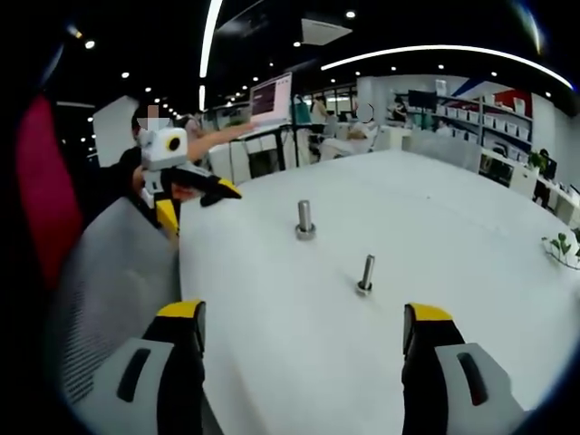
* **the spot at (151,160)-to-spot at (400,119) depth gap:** 327.1 cm
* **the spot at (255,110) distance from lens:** 88.8 cm
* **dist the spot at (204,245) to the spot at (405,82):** 503.2 cm
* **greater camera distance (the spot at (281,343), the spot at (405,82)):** The spot at (405,82)
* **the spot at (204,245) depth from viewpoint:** 35.0 cm
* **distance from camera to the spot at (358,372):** 13.8 cm
